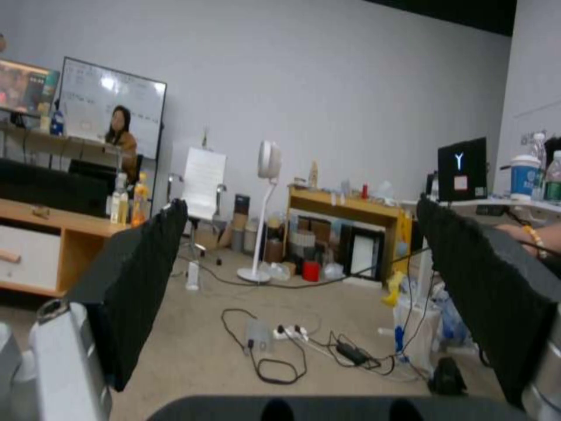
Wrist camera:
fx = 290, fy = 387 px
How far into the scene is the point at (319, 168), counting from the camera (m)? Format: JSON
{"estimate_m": 4.286}

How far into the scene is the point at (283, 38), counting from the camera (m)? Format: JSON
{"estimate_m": 4.255}

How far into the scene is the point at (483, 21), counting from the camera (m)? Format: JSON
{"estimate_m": 4.372}

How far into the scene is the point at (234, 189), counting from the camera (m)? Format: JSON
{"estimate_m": 4.203}

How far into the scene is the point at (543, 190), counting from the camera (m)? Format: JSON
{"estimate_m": 1.118}

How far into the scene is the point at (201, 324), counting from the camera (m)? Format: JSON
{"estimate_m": 1.634}

